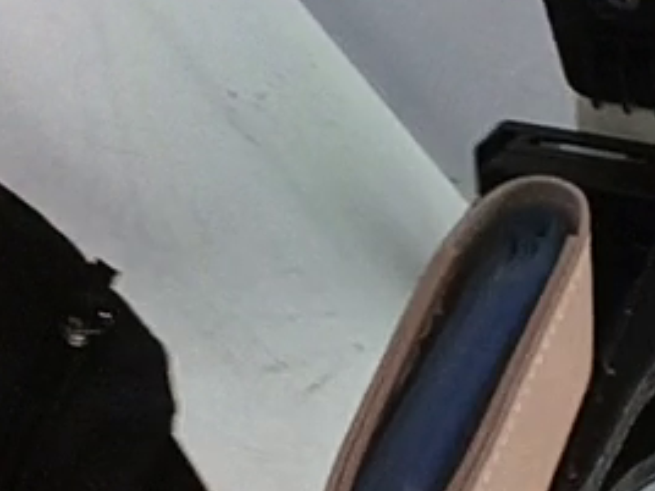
- depth of the spot at column 602, row 484 (cm): 15
- depth of the spot at column 609, row 191 (cm): 17
- depth of the spot at column 299, row 453 (cm): 40
